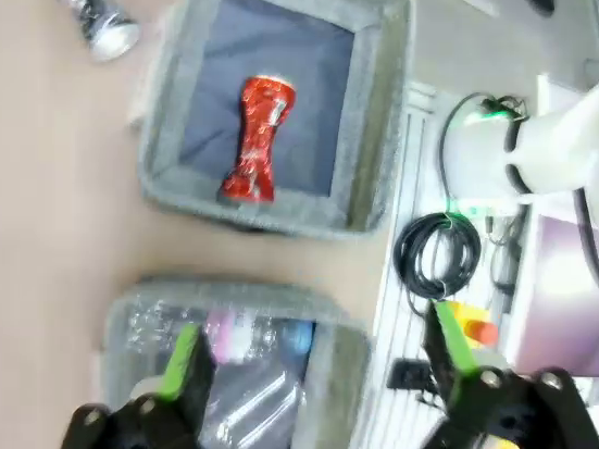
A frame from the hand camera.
Is the red can at x=257, y=138 more distant from the camera than 70 centimetres? Answer yes or no.
No
Tell me the distance from the viewpoint to the black-silver can at x=92, y=13. Use a full sentence.
The black-silver can at x=92, y=13 lies at roughly 28.8 centimetres from the camera.
Please estimate how far the red can at x=257, y=138 lies from the spot at x=171, y=335. Use a full sentence.
The vector from the red can at x=257, y=138 to the spot at x=171, y=335 has a length of 20.7 centimetres.
What's the camera's distance to the spot at x=99, y=100? Use a full sentence.
The spot at x=99, y=100 has a depth from the camera of 34.2 centimetres.
How far does the camera sit from the spot at x=3, y=258? Use a full sentence.
The distance between the camera and the spot at x=3, y=258 comes out to 31.3 centimetres.
How far does the camera sit from the spot at x=171, y=335? Use a full sentence.
In this image, the depth of the spot at x=171, y=335 is roughly 36.4 centimetres.
I'd like to know the distance between the black-silver can at x=92, y=13 and the spot at x=3, y=258. Use a full sentence.
The black-silver can at x=92, y=13 and the spot at x=3, y=258 sit about 25.0 centimetres from each other.
